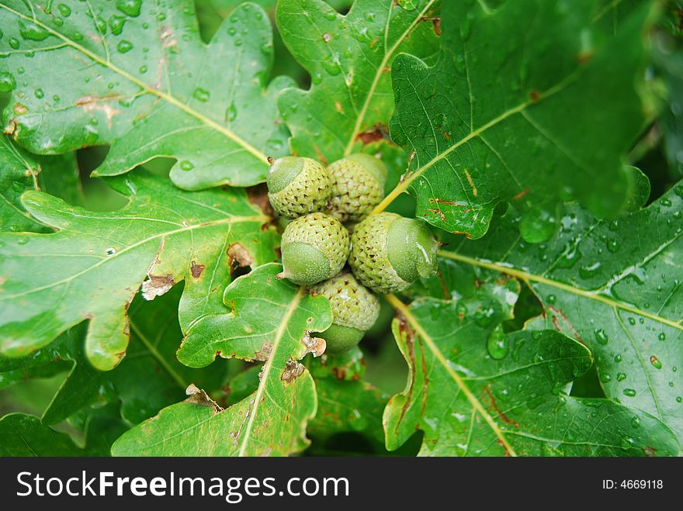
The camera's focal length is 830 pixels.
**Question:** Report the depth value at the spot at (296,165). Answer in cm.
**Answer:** 17.3 centimeters

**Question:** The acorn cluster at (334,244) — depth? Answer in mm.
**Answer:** 169 millimeters

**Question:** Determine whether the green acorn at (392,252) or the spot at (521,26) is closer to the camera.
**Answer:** the spot at (521,26)

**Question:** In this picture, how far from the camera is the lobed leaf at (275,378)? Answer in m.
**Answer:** 0.167 meters

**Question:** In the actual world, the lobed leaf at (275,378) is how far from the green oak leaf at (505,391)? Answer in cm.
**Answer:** 5.1 centimeters

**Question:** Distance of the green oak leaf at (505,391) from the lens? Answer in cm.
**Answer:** 18.0 centimeters

